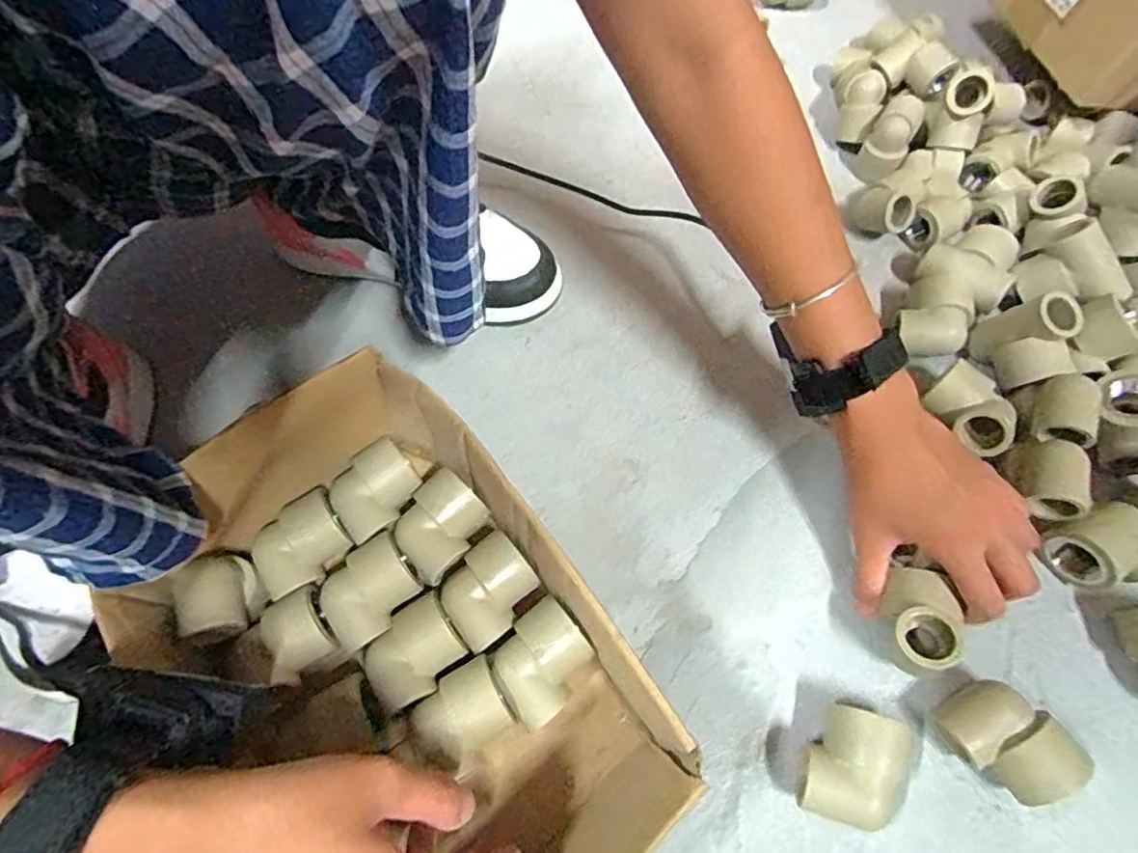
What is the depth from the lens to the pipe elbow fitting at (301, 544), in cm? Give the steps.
Opposite edges: (256, 570), (341, 526)
Real size across the view ~ 6.1 cm
Size in pixels = sqrt((341 - 256)**2 + (570 - 526)**2) = 96 px
Focal length ~ 600 px
Depth = focal length * real size / size in pixels = 600 * 6.1 / 96 = 38.1 cm
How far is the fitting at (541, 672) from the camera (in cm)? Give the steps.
Opposite edges: (502, 697), (580, 630)
Real size across the view ~ 6.1 cm
Size in pixels = sqrt((580 - 502)**2 + (697 - 630)**2) = 103 px
Depth = focal length * real size / size in pixels = 600 * 6.1 / 103 = 35.5 cm
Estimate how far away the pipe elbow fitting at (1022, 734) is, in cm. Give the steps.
Opposite edges: (951, 693), (1078, 792)
Real size across the view ~ 9.0 cm
Size in pixels = sqrt((1078 - 951)**2 + (792 - 693)**2) = 161 px
Depth = focal length * real size / size in pixels = 600 * 9.0 / 161 = 33.5 cm
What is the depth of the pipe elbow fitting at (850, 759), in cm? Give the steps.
Opposite edges: (875, 711), (839, 822)
Real size across the view ~ 6.5 cm
Size in pixels = sqrt((875 - 839)**2 + (822 - 711)**2) = 117 px
Depth = focal length * real size / size in pixels = 600 * 6.5 / 117 = 33.3 cm
